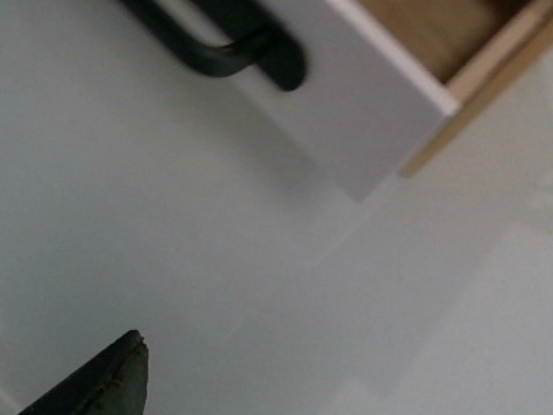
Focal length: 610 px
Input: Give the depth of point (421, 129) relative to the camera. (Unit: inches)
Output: 8.6
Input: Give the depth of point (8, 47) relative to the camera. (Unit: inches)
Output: 15.3
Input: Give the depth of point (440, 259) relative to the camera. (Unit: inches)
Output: 16.7
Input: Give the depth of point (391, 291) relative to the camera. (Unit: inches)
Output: 15.9
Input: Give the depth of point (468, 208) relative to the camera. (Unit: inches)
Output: 17.9
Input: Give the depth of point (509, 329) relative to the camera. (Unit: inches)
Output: 16.5
